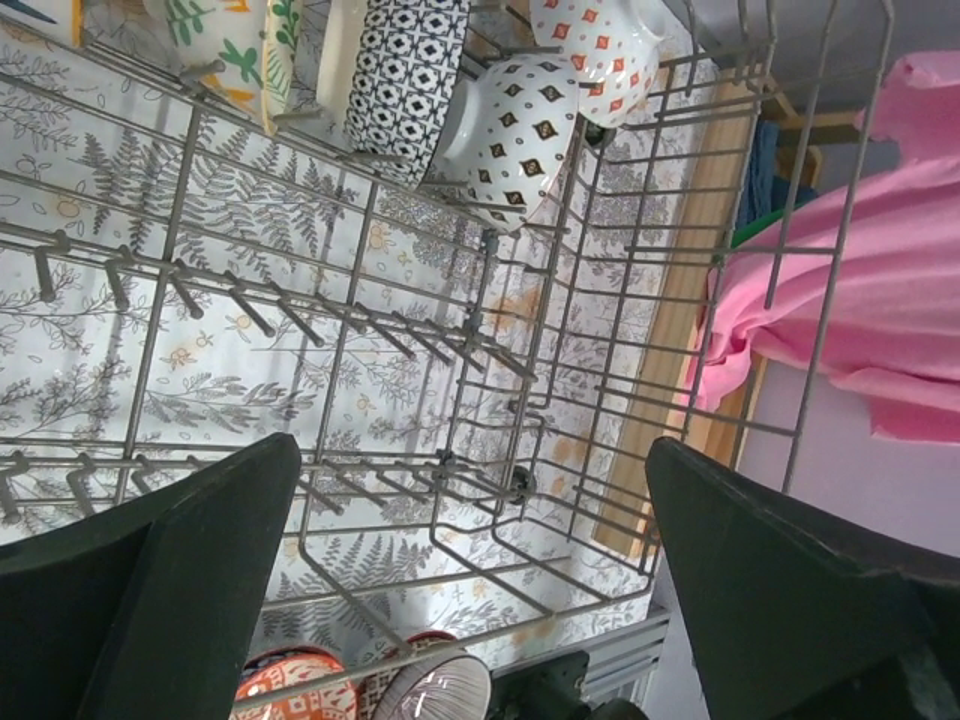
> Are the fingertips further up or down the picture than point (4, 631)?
Up.
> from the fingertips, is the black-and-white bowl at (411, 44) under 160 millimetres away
No.
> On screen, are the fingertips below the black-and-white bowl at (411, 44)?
Yes.
